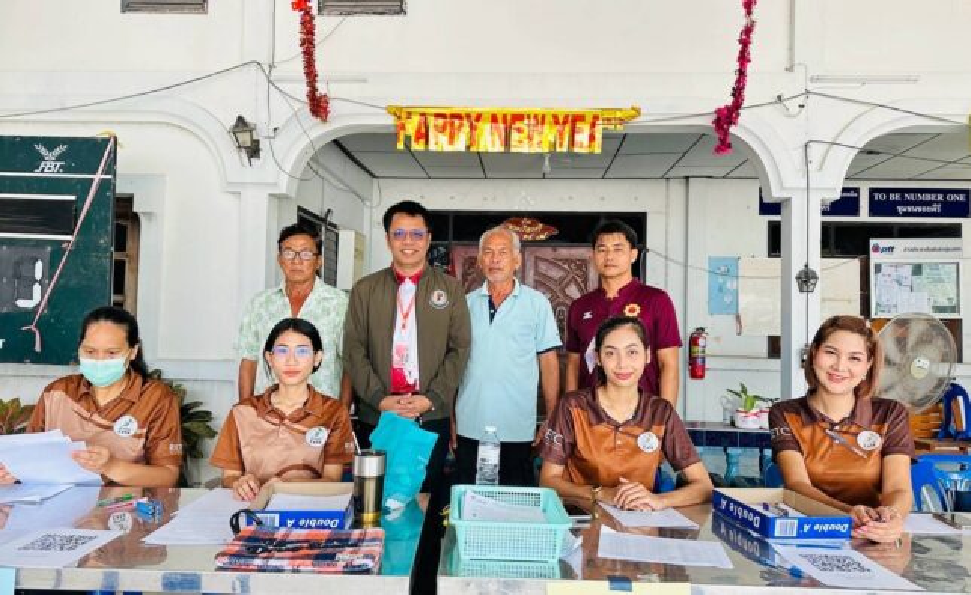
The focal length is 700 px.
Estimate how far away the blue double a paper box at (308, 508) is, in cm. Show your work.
Edge pixels: (250, 504), (353, 504)
True size ≈ 26.7 cm
Size in pixels = 353 − 250 = 103 px
Distance = focal length × true size / size in pixels = 700 × 26.7 / 103 = 181.5 cm
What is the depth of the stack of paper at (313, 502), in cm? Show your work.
Edge pixels: (268, 502), (350, 502)
True size ≈ 21.9 cm
Size in pixels = 350 − 268 = 82 px
Distance = focal length × true size / size in pixels = 700 × 21.9 / 82 = 187.0 cm
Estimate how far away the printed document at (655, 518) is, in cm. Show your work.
Edge pixels: (609, 514), (694, 521)
True size ≈ 23.0 cm
Size in pixels = √((694 − 609)² + (521 − 514)²) = 85 px
Distance = focal length × true size / size in pixels = 700 × 23.0 / 85 = 189.4 cm
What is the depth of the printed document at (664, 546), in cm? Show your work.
Edge pixels: (598, 541), (730, 559)
True size ≈ 30.4 cm
Size in pixels = √((730 − 598)² + (559 − 541)²) = 133 px
Distance = focal length × true size / size in pixels = 700 × 30.4 / 133 = 160.0 cm
